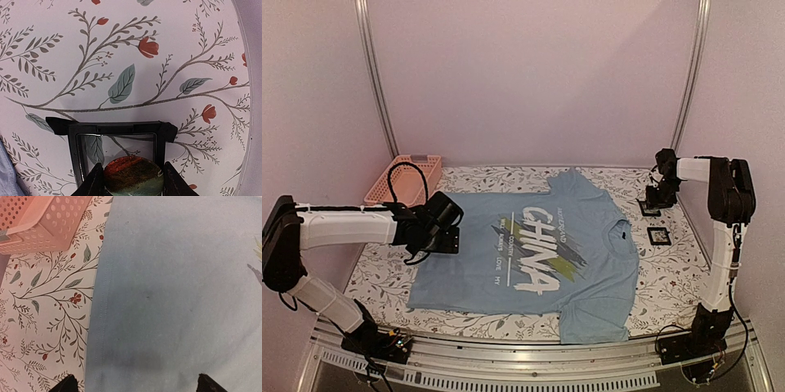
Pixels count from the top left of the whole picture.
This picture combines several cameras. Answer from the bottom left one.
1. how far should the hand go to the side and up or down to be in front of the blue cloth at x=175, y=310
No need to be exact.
43 mm right and 5 mm up, then it's aligned.
